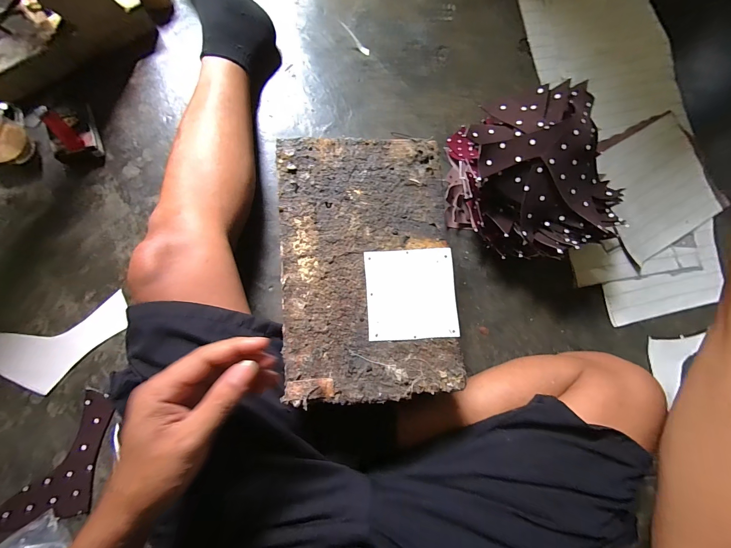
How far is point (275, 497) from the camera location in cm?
32.7

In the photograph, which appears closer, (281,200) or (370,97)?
(281,200)

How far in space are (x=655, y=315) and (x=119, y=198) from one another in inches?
36.82

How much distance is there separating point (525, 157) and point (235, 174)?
402 millimetres

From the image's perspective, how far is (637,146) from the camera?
0.59 m

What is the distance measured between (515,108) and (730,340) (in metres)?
0.36

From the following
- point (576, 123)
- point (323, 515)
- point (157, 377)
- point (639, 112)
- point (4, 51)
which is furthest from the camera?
point (639, 112)

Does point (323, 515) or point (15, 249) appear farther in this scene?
point (15, 249)

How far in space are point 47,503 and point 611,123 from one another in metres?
1.10

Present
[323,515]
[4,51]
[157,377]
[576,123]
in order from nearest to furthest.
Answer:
1. [157,377]
2. [323,515]
3. [576,123]
4. [4,51]

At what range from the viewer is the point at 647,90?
612 mm

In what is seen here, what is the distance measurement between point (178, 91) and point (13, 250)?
14.31 inches

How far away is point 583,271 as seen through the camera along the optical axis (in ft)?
1.81

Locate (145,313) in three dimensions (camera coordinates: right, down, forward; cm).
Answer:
(-23.5, 4.2, 33.0)

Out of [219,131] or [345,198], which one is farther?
[219,131]

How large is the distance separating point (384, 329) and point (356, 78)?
19.30 inches

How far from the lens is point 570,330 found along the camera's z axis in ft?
1.76

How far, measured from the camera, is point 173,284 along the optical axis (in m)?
0.34

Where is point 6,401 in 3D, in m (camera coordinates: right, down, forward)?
(-0.502, 0.179, 0.432)

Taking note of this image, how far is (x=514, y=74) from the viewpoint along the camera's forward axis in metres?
0.61

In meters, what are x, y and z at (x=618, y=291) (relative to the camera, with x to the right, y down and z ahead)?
(0.453, 0.032, 0.552)

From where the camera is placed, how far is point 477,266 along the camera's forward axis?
539 millimetres

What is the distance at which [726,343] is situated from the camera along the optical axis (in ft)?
0.76
